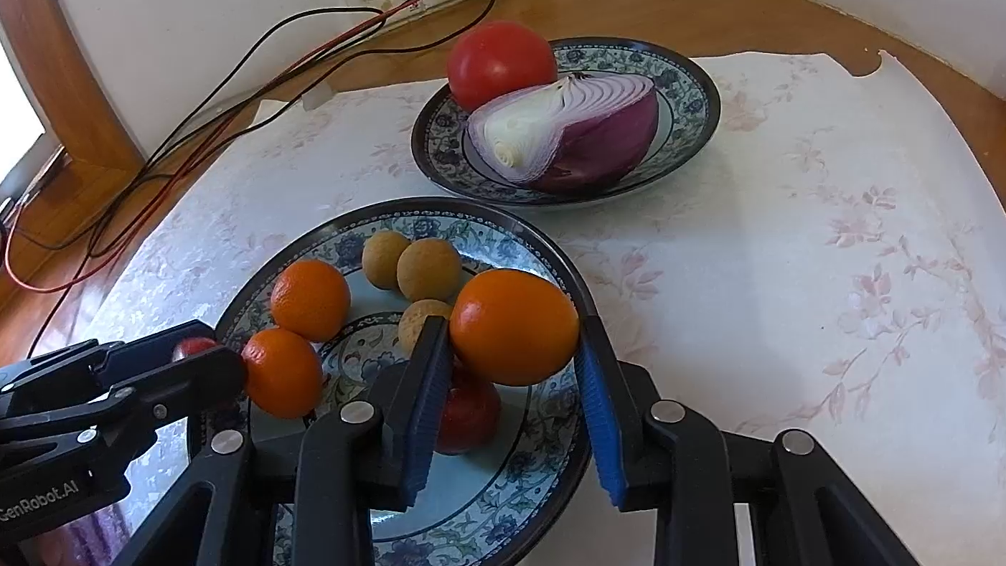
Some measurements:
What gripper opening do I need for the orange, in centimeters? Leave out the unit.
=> 3.3
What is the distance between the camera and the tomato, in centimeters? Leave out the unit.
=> 23.4
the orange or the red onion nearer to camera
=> orange
